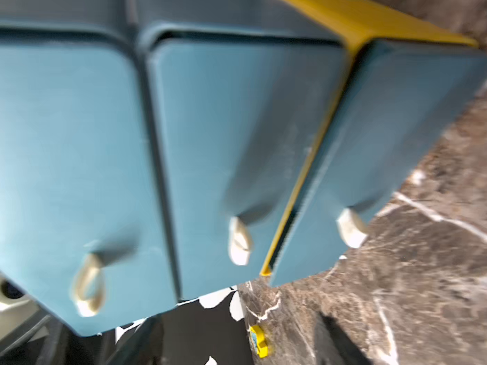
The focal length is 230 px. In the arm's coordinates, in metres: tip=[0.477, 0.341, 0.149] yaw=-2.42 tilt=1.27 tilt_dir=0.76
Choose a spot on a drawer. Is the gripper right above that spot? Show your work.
Drawer: at (414, 85)
Spot straight below the gripper: (464, 256)
Gap right in the picture ≈ -0.023 m
Gap up in the picture ≈ 0.080 m
Picture right, in the arm's axes = (cos(yaw), sin(yaw)) = (cos(-2.42), sin(-2.42)) = (-0.751, -0.661)
Picture up, in the arm's axes = (-sin(yaw), cos(yaw)) = (0.661, -0.751)
Move = gap right · picture right + gap up · picture up = -0.023 · (-0.751, -0.661) + 0.080 · (0.661, -0.751) = (0.070, -0.045) m
Goal = tip + move = (0.477, 0.341) + (0.070, -0.045) = (0.547, 0.296) m
Length of the move = √(0.070² + (-0.045)²) = 0.083 m
Lined up (within 0.02 m)? 0.083 ≥ 0.02, so no
